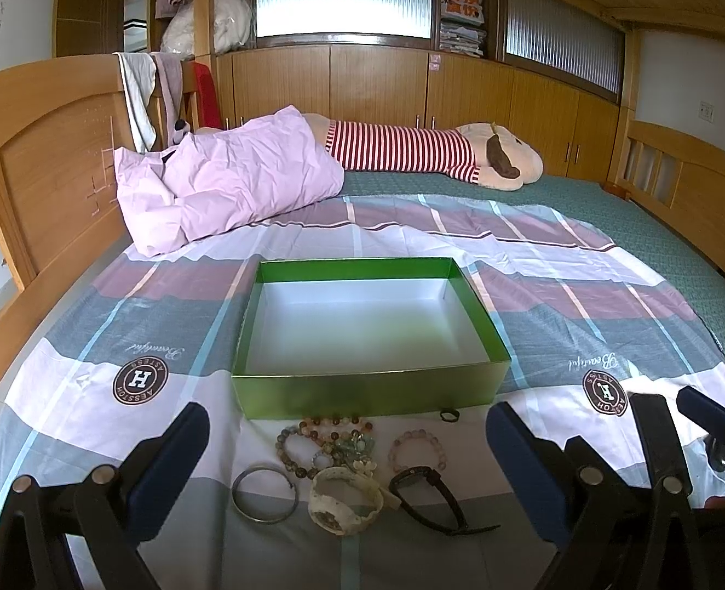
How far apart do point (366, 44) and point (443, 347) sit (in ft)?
3.96

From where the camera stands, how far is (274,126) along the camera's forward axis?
0.79 m

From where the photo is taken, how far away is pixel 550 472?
0.224 ft

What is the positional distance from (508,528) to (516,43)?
1.64 meters

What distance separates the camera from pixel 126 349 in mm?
385

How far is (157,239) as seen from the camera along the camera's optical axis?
1.881 feet

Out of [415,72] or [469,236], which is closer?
[469,236]

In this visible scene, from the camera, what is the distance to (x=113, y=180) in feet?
1.87

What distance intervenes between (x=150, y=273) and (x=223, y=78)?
3.187 feet

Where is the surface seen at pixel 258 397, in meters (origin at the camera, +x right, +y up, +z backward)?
(-0.100, -0.098, -0.302)

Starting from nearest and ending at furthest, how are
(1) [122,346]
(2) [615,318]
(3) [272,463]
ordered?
(3) [272,463], (1) [122,346], (2) [615,318]

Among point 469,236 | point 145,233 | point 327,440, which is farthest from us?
point 469,236

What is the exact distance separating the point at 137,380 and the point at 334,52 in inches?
49.80

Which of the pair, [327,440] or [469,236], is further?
[469,236]

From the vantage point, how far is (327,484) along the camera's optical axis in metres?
0.27

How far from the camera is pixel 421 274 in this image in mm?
485

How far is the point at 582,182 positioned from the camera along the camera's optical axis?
134.5cm

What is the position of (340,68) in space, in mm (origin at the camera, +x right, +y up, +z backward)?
(-74, 875, -1087)

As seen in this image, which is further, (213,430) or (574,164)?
(574,164)

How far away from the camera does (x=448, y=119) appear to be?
1.23 meters

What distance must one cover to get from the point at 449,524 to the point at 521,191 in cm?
109.9

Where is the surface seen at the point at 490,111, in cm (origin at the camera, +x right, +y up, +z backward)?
(55.0, 78.2, -120.7)

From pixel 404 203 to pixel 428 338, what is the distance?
482mm
